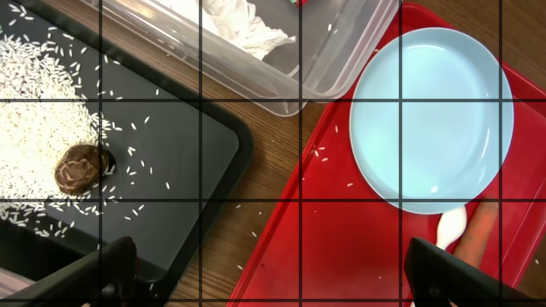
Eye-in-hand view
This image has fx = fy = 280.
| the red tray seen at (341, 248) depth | 29 cm. |
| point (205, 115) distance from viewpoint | 26 cm. |
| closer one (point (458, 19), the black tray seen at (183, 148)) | The black tray seen at (183, 148). |
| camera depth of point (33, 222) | 24 cm. |
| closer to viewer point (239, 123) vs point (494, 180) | Point (239, 123). |
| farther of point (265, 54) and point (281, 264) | Point (281, 264). |
